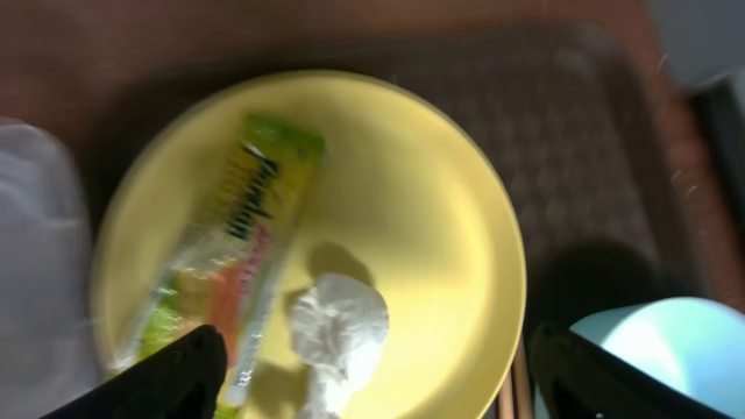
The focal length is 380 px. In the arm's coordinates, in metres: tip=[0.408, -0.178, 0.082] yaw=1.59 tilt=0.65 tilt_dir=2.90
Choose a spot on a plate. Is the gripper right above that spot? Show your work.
Plate: pixel (408, 225)
Going straight down, the gripper lands at: (340, 314)
Error right in the image ≈ 0.035 m
Error up in the image ≈ 0.043 m
Image right, in the arm's axes = (cos(yaw), sin(yaw)) = (cos(1.59), sin(1.59)) = (-0.019, 1.000)
Image up, in the arm's axes = (-sin(yaw), cos(yaw)) = (-1.000, -0.019)
Move = error right * image right + error up * image up = 0.035 * (-0.019, 1.000) + 0.043 * (-1.000, -0.019) = (-0.044, 0.034) m
Goal = tip + move = (0.408, -0.178) + (-0.044, 0.034) = (0.364, -0.144) m
Distance to move = sqrt((-0.044)^2 + 0.034^2) = 0.056 m
Lined up (within 0.02 m)? 0.056 >= 0.02, so no
